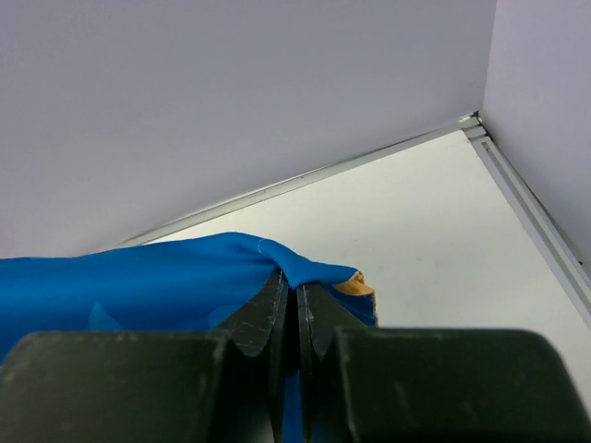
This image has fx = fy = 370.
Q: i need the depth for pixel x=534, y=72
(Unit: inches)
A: 21.0
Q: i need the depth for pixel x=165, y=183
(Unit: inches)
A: 30.1
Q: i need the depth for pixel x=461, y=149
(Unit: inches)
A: 28.1
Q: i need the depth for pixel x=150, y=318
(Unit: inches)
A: 6.1
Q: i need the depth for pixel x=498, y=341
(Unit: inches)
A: 1.3
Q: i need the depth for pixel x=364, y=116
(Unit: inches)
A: 28.0
